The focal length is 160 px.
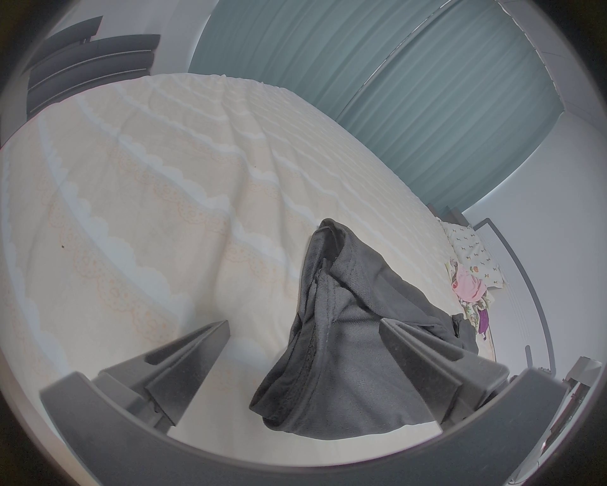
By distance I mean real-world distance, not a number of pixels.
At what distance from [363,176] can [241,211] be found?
41.9 centimetres

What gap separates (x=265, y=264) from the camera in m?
0.129

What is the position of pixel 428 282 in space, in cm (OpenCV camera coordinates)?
(29.5, 9.3, 32.1)

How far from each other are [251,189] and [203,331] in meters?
0.140

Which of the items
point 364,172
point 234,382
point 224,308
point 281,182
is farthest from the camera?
point 364,172

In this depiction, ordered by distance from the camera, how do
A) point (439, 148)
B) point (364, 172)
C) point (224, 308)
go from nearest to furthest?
point (224, 308) < point (364, 172) < point (439, 148)

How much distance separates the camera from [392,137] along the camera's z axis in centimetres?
117.5

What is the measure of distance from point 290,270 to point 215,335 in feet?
0.261

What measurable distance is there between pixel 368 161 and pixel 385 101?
953 mm

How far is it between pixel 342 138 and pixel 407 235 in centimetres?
54.7

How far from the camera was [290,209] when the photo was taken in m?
0.185

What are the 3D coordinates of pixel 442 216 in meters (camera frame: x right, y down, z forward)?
(1.534, -0.288, 1.448)

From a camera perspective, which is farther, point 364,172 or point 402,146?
point 402,146

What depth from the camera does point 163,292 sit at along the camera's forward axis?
0.251ft

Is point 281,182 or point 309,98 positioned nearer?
point 281,182

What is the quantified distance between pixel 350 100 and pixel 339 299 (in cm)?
159.5

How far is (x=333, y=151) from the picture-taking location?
0.426 metres

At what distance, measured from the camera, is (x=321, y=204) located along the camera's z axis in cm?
22.5

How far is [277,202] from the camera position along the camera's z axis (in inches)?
6.75

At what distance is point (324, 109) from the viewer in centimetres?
116.8

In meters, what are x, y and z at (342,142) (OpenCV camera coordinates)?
(0.162, -0.412, 0.596)

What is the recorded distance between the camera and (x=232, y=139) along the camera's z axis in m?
0.185

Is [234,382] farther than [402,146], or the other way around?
[402,146]
